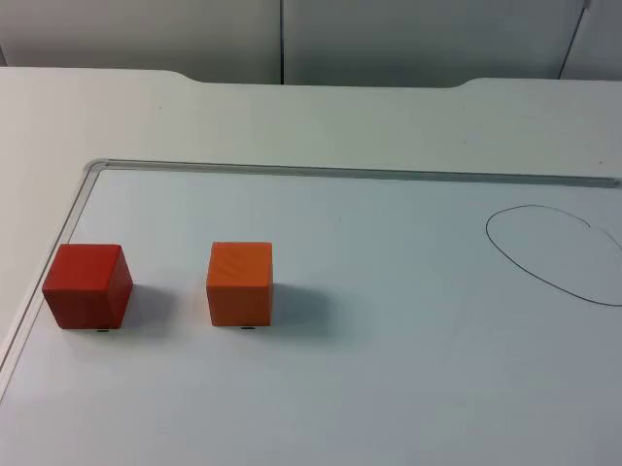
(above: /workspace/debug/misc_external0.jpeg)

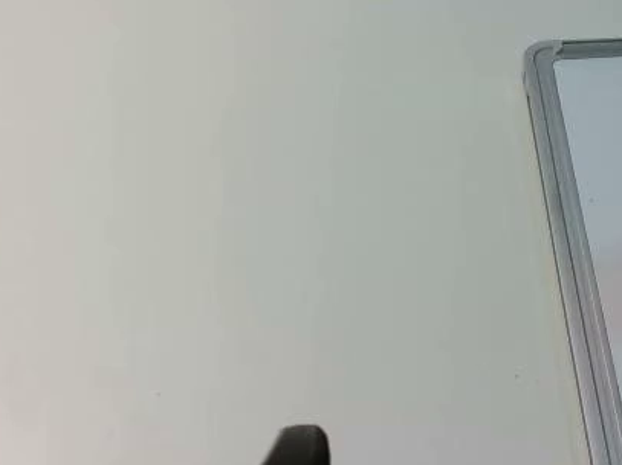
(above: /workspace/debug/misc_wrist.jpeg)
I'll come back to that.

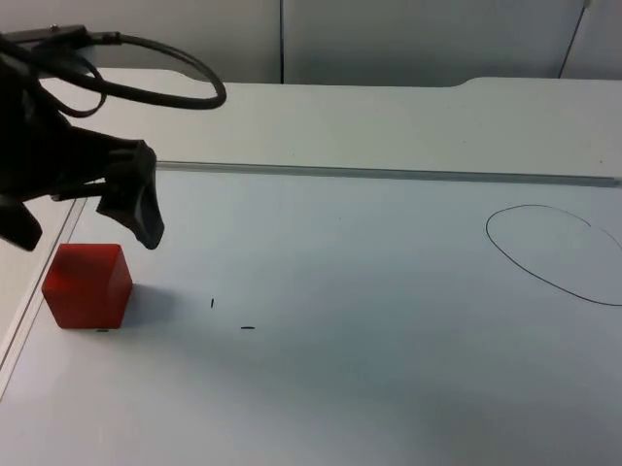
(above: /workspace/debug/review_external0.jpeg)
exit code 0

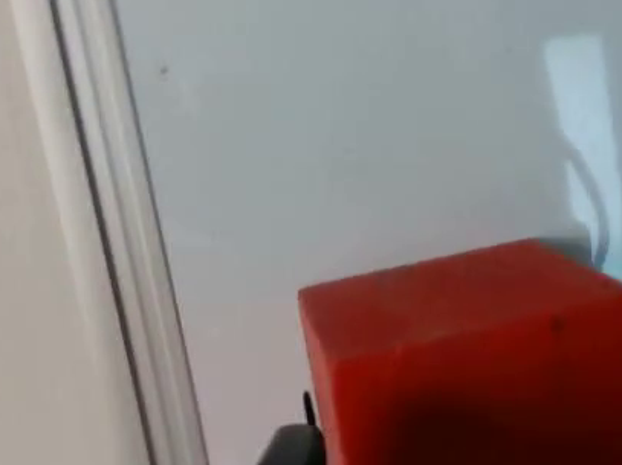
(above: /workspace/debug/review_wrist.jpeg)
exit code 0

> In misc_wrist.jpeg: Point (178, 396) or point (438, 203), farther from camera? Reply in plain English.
Point (438, 203), I'd say.
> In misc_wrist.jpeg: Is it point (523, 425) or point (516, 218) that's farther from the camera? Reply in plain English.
Point (516, 218) is farther.
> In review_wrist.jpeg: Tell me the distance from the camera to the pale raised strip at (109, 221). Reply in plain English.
7.6 inches or so.
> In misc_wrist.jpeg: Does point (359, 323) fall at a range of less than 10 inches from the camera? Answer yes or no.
No
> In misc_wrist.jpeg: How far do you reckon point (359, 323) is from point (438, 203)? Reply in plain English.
approx 3.6 inches
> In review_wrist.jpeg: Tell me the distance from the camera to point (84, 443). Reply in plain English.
Close to 7.8 inches.
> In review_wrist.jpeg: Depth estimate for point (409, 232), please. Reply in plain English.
Estimated at 7.9 inches.
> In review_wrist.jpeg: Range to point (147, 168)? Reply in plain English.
7.5 inches or so.
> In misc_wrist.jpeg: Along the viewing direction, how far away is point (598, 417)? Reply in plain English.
I'd say 16.5 inches.
